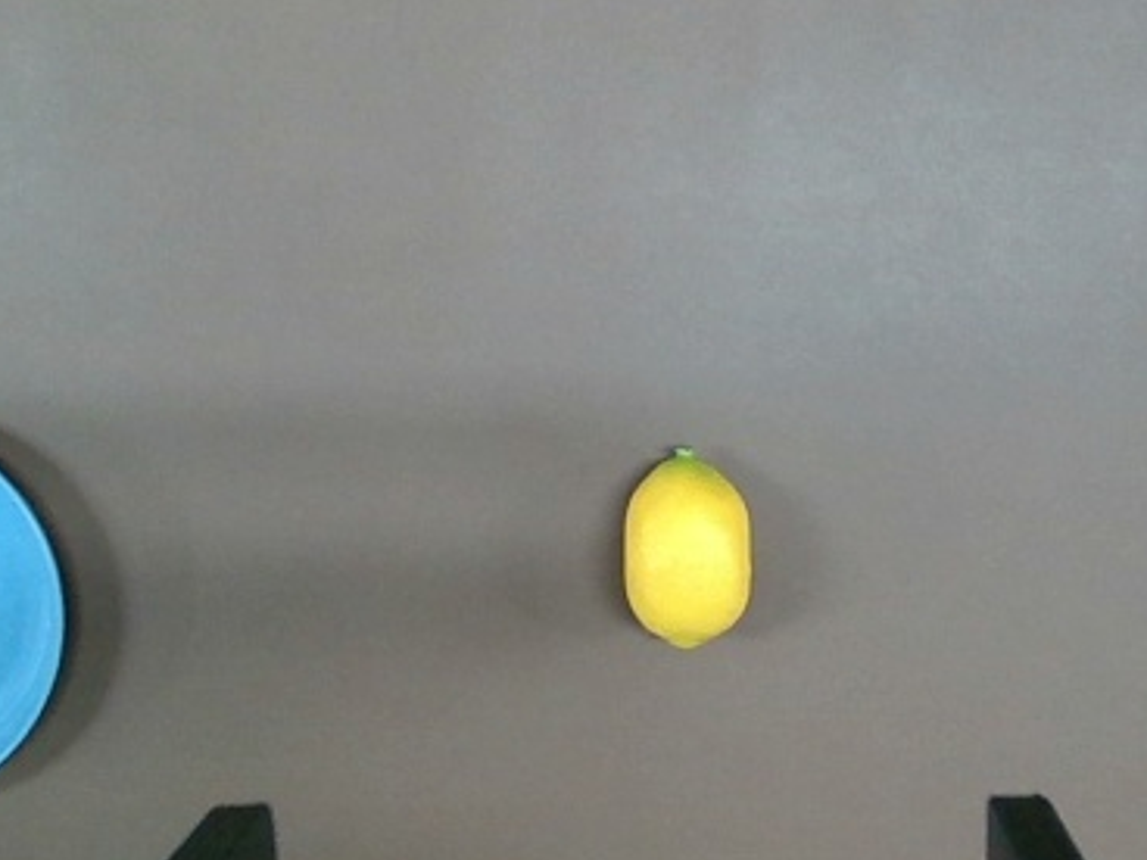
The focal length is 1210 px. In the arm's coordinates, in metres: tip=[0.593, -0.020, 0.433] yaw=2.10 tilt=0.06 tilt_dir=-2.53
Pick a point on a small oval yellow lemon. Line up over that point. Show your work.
Small oval yellow lemon: at (684, 518)
Going straight down, the gripper lands at: (689, 445)
Offset right in the picture ≈ -0.002 m
Offset up in the picture ≈ -0.028 m
Picture right, in the arm's axes = (cos(yaw), sin(yaw)) = (cos(2.10), sin(2.10)) = (-0.505, 0.863)
Picture up, in the arm's axes = (-sin(yaw), cos(yaw)) = (-0.863, -0.505)
Move = offset right × picture right + offset up × picture up = -0.002 × (-0.505, 0.863) + (-0.028) × (-0.863, -0.505) = (0.025, 0.012) m
Goal = tip + move = (0.593, -0.020) + (0.025, 0.012) = (0.618, -0.008) m
Length of the move = √(0.025² + 0.012²) = 0.028 m
Already lined up (within 0.02 m)? 0.028 ≥ 0.02, so no
